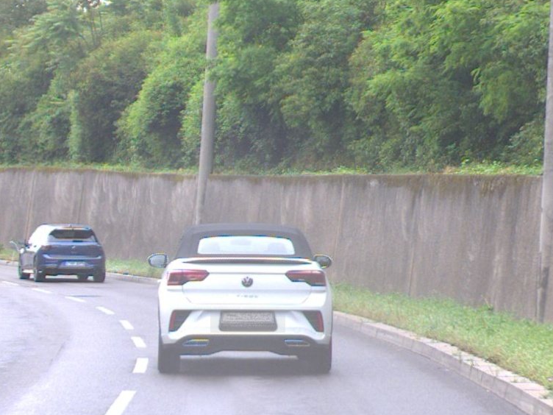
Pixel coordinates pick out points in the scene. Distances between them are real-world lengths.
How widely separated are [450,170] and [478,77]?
2597mm

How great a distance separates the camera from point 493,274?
118ft

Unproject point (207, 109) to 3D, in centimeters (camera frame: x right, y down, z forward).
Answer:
(-186, -263, 6813)

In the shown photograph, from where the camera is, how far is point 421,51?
46.8m

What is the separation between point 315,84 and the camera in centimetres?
5724

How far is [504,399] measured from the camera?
21518mm

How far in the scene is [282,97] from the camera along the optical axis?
6142 cm

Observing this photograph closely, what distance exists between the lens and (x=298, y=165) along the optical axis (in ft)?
208

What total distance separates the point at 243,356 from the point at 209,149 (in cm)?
4863

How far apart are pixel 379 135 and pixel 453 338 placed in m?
25.9

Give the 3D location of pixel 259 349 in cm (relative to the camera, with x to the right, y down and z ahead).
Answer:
(-16, 136, 2448)

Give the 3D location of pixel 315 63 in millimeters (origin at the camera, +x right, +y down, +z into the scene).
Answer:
(871, -3210, 56850)

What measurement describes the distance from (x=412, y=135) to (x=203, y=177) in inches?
603

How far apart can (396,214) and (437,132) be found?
4967mm

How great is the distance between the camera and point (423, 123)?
165 ft

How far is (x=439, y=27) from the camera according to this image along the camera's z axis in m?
46.3

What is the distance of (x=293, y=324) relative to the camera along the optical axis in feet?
79.5
